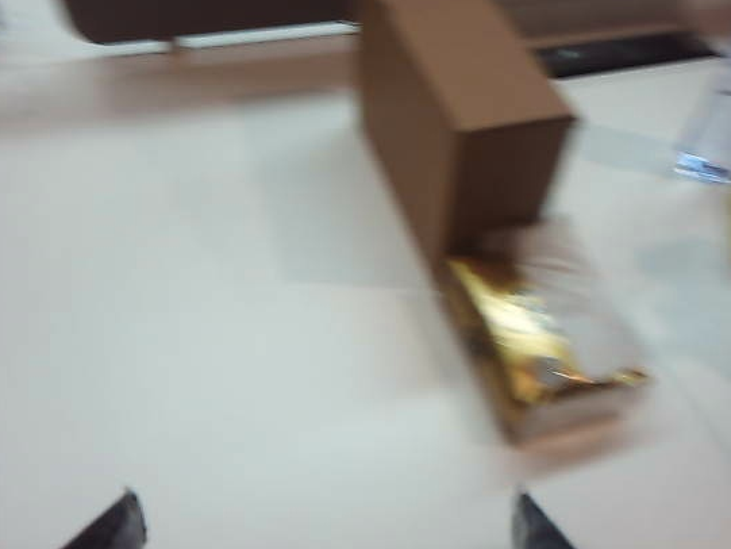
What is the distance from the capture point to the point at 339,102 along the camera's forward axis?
682 mm

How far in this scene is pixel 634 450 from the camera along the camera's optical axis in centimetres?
45.1

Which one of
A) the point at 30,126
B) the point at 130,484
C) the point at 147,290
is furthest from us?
the point at 30,126

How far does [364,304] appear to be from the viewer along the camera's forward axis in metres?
0.518

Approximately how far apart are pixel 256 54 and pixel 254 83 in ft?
0.180

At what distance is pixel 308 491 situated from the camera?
420mm

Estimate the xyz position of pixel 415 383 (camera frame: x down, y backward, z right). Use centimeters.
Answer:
(8.4, -47.5, 3.9)

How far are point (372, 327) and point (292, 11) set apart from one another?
1.336 ft

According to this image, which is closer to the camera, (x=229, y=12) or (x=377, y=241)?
(x=377, y=241)

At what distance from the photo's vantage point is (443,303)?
51.7 cm

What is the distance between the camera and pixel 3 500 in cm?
40.7

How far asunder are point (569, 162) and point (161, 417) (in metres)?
0.471

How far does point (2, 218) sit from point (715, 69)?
831 millimetres

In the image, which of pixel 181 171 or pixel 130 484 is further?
pixel 181 171

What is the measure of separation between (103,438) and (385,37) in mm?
368

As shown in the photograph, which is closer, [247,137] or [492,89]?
[492,89]

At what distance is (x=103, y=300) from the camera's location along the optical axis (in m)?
0.504

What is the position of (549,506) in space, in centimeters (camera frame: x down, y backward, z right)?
(16.0, -42.2, 12.7)

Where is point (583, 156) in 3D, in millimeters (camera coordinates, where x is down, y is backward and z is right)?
(-128, -656, 235)

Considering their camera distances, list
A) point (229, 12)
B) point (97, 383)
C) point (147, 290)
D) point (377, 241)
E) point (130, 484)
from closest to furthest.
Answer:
point (130, 484) → point (97, 383) → point (147, 290) → point (377, 241) → point (229, 12)

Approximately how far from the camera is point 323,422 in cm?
45.1

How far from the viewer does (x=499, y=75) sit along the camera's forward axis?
43.3cm

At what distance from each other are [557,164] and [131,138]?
1.368ft
